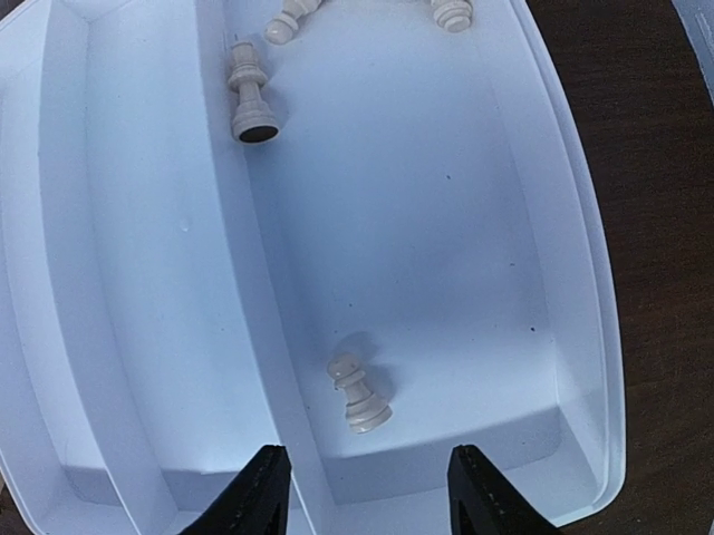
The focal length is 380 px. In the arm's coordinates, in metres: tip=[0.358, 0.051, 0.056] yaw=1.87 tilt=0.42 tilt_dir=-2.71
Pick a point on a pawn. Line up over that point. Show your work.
Pawn: pixel (368, 409)
Going straight down, the gripper lands at: (374, 420)
Offset right in the picture ≈ -0.002 m
Offset up in the picture ≈ 0.004 m
Picture right, in the arm's axes = (cos(yaw), sin(yaw)) = (cos(1.87), sin(1.87)) = (-0.295, 0.956)
Picture up, in the arm's axes = (-sin(yaw), cos(yaw)) = (-0.956, -0.295)
Move = offset right * picture right + offset up * picture up = -0.002 * (-0.295, 0.956) + 0.004 * (-0.956, -0.295) = (-0.003, -0.003) m
Goal = tip + move = (0.358, 0.051) + (-0.003, -0.003) = (0.355, 0.048) m
Distance to move = sqrt((-0.003)^2 + (-0.003)^2) = 0.004 m
Lined up already (within 0.02 m)? 0.004 < 0.02, so yes
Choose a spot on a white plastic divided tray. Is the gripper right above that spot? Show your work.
White plastic divided tray: pixel (190, 272)
Going straight down, the gripper lands at: (374, 420)
Offset right in the picture ≈ -0.070 m
Offset up in the picture ≈ 0.053 m
Picture right, in the arm's axes = (cos(yaw), sin(yaw)) = (cos(1.87), sin(1.87)) = (-0.295, 0.956)
Picture up, in the arm's axes = (-sin(yaw), cos(yaw)) = (-0.956, -0.295)
Move = offset right * picture right + offset up * picture up = -0.070 * (-0.295, 0.956) + 0.053 * (-0.956, -0.295) = (-0.030, -0.083) m
Goal = tip + move = (0.358, 0.051) + (-0.030, -0.083) = (0.328, -0.032) m
Distance to move = sqrt((-0.030)^2 + (-0.083)^2) = 0.088 m
Lined up (within 0.02 m)? 0.088 >= 0.02, so no
